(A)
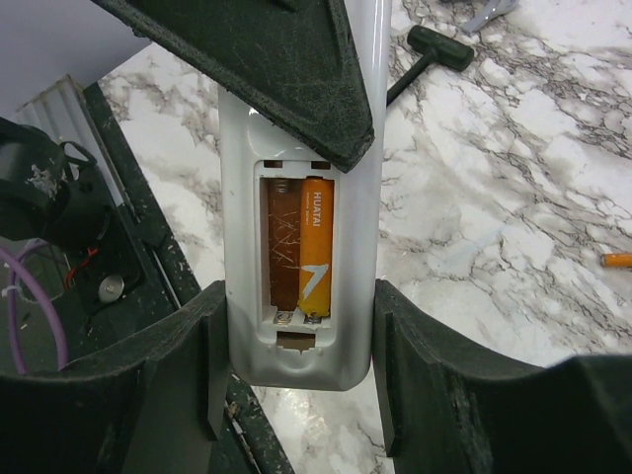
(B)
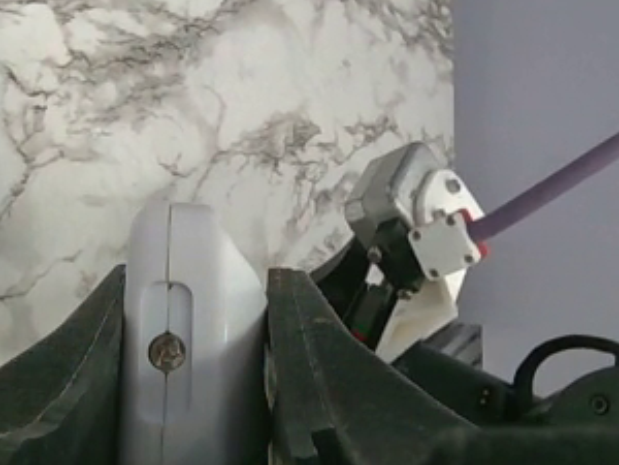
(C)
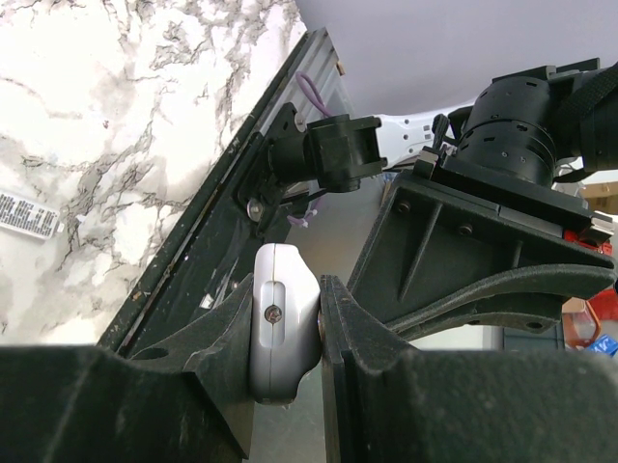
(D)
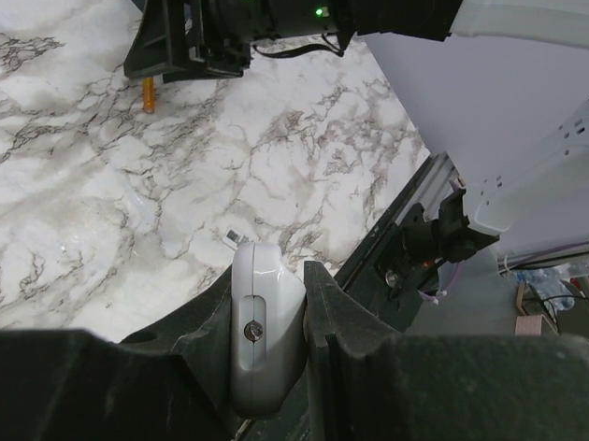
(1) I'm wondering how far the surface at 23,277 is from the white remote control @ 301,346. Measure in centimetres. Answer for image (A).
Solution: It comes to 30.5 cm.
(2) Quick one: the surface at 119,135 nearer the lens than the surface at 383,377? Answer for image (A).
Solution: No
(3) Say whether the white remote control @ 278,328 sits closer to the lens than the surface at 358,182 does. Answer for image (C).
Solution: Yes
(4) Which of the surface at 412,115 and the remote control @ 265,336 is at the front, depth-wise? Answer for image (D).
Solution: It's the remote control @ 265,336.
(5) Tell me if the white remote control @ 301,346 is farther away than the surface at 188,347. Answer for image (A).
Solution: Yes
